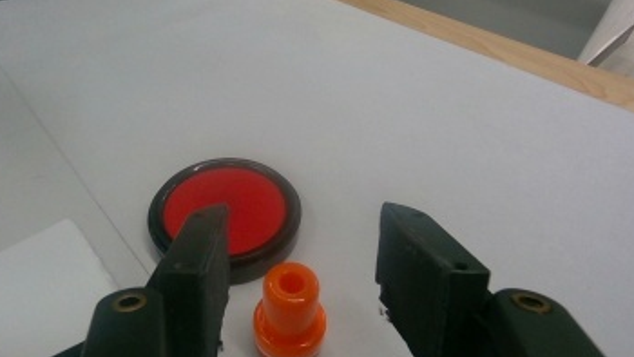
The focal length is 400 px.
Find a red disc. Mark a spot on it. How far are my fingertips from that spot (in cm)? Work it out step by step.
Where the fingertips would meet: at (300, 236), depth ≈ 11.2 cm
Red disc: at (236, 187), depth ≈ 19.0 cm
Forward = object depth − fingertip depth = 19.0 − 11.2 = 7.8 cm
Right of the fingertips ≈ -2.5 cm
Down from the fingertips ≈ -1.9 cm
Total distance = √(forward² + right² + down²) = √(7.8² + (-2.5)² + (-1.9)²) = 8.4 cm
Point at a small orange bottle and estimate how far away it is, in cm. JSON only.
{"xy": [290, 314], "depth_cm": 12.4}
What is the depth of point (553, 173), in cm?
21.3
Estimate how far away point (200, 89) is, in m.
0.274
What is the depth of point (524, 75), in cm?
28.7
